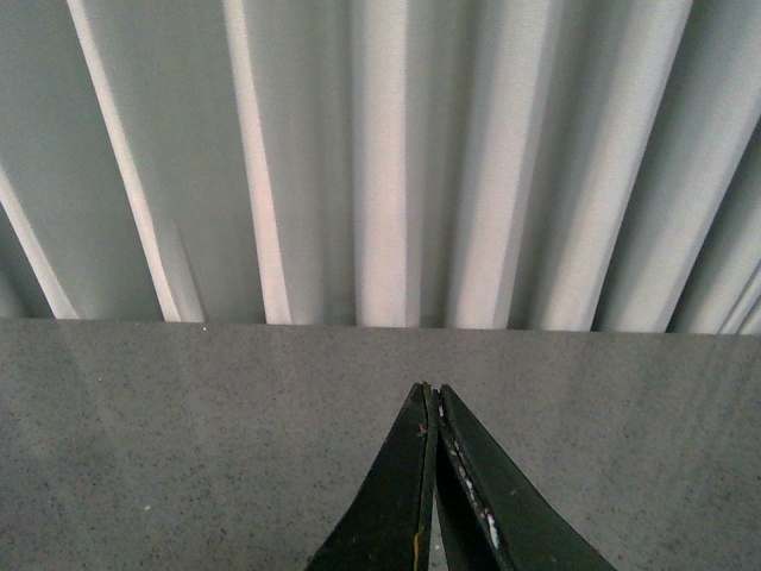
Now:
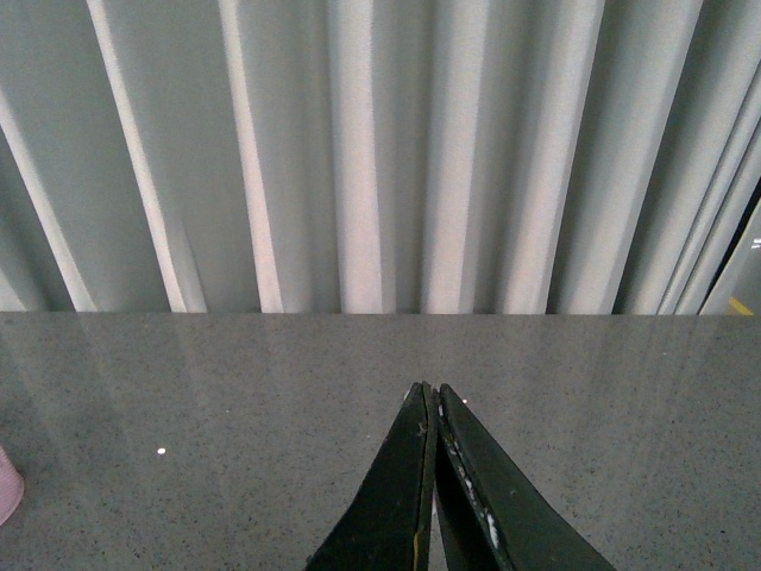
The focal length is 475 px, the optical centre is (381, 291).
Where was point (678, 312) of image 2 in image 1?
[743, 331]
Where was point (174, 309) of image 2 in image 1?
[166, 318]
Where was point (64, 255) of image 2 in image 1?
[39, 257]
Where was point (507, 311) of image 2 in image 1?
[547, 327]
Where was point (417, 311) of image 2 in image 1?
[445, 325]
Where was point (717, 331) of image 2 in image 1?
out of view
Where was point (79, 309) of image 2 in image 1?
[58, 316]
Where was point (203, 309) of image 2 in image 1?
[200, 319]
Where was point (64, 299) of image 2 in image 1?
[41, 304]
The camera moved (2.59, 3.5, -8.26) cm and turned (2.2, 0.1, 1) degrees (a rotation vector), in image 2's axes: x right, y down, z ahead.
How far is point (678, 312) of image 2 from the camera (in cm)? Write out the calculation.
In image 1: (743, 331)
Lens distortion: small
With the camera's turn undone = (743, 331) rotated by (-2.2, -0.1, -1) degrees = (744, 343)
Disparity in x = 744 − 678 = 66 px
Pixels from centre = 744 − 381 = 363 px
Depth = (focal length × move right − pixels from centre × move ahead) ÷ disparity = (475 × 2.59 − 363 × (-8.26)) ÷ 66 = (1230.25 − (-2998.38)) ÷ 66 = 4228.63 ÷ 66 = 64.1 cm
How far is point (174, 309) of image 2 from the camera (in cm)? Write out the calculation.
In image 1: (166, 318)
Lens distortion: small
With the camera's turn undone = (166, 318) rotated by (-2.2, -0.1, -1) degrees = (165, 340)
Disparity in y = 340 − 309 = 31 px
Pixels from centre = 340 − 291 = 49 px
Depth = (focal length × move down − pixels from centre × move ahead) ÷ disparity = (475 × 3.5 − 49 × (-8.26)) ÷ 31 = (1662.5 − (-404.74)) ÷ 31 = 2067.24 ÷ 31 = 66.7 cm
